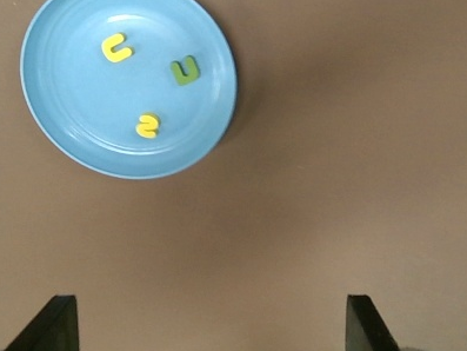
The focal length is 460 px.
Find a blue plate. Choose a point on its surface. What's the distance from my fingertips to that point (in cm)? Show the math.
Where the fingertips would meet: at (213, 304), depth ≈ 16.4 cm
Blue plate: at (91, 92), depth ≈ 44.1 cm
Forward = object depth - fingertip depth = 44.1 - 16.4 = 27.7 cm
Right of the fingertips ≈ -13.6 cm
Down from the fingertips ≈ -10.1 cm
Total distance = √(forward² + right² + down²) = √(27.7² + (-13.6)² + (-10.1)²) = 32.5 cm
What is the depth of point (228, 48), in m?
0.407
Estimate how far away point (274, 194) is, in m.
0.497
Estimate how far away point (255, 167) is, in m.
0.483
